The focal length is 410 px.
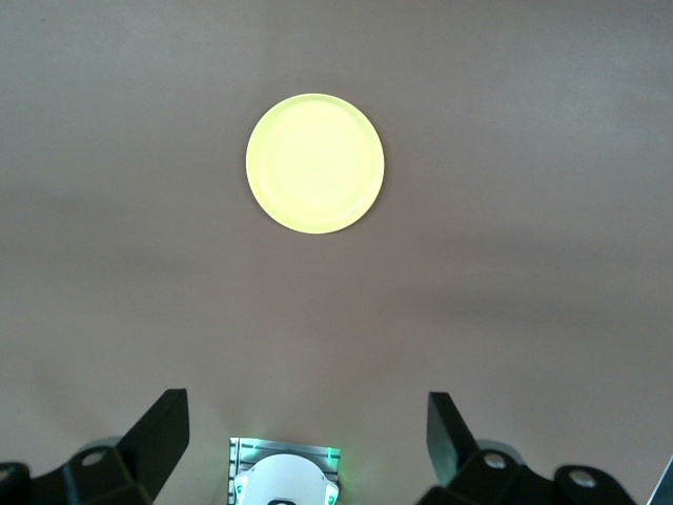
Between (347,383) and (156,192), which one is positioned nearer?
(156,192)

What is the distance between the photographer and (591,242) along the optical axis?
59.3 cm

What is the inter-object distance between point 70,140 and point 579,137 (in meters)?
0.70

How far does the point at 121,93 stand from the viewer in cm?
53.9

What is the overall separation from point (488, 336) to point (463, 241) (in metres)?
0.17

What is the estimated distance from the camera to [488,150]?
1.821ft

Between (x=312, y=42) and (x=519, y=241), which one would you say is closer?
(x=312, y=42)

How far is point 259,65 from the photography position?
52.6 centimetres

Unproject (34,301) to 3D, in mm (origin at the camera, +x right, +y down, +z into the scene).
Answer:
(-483, 75, 638)

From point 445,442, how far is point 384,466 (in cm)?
69.3

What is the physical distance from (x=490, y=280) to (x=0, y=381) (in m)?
0.83

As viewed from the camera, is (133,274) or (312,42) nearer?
(312,42)

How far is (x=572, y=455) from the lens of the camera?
2.347 ft

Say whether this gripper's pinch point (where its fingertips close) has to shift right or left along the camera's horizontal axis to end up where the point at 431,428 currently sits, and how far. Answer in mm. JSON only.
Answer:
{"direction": "right", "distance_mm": 43}

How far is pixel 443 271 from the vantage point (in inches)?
24.07

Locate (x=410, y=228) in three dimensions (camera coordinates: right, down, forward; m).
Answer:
(0.104, -0.037, 0.591)

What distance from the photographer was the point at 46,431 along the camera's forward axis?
71.8 centimetres

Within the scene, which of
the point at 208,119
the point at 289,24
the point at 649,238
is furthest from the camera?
the point at 649,238

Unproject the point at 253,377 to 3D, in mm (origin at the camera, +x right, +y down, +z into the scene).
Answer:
(-142, 204, 675)

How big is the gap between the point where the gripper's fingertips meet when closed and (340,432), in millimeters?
601

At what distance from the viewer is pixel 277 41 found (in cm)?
51.6

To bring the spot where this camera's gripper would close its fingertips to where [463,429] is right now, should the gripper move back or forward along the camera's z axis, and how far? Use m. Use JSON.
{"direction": "back", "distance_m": 0.043}

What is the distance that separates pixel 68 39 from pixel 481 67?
0.53 metres

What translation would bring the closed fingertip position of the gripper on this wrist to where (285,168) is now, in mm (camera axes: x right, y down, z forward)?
(-64, -178, 400)

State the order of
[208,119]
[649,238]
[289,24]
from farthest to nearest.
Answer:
[649,238], [208,119], [289,24]

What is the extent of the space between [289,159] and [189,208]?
0.537ft

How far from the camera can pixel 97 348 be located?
26.12 inches
